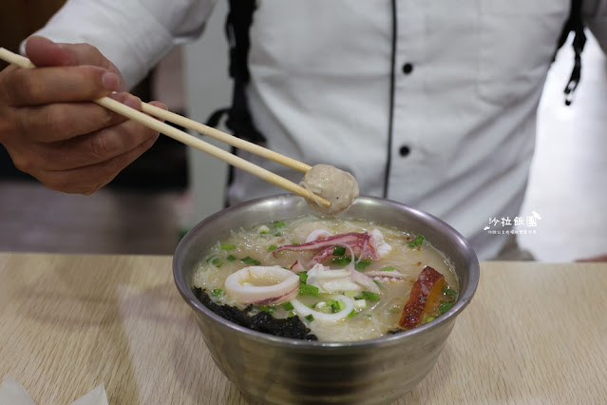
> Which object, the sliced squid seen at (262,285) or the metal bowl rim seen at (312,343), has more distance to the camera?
the sliced squid
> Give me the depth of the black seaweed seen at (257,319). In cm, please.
around 49.0 cm
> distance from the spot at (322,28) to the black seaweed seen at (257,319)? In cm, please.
around 29.6 cm
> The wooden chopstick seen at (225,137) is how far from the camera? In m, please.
around 0.527 m
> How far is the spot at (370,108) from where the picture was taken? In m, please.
around 0.718 m
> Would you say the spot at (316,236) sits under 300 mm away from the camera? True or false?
false
